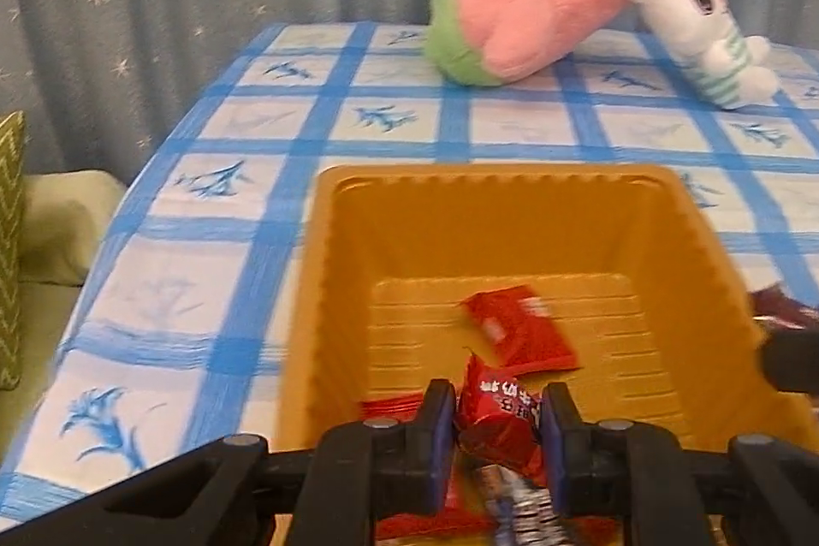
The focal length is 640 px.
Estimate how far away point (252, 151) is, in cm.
49.5
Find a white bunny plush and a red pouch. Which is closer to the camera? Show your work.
White bunny plush: at (682, 2), depth: about 53.3 cm
Red pouch: at (516, 322), depth: about 33.5 cm
Depths: 33.5 < 53.3
Closer to the camera: red pouch
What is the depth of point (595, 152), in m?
0.521
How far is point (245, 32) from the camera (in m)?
0.801
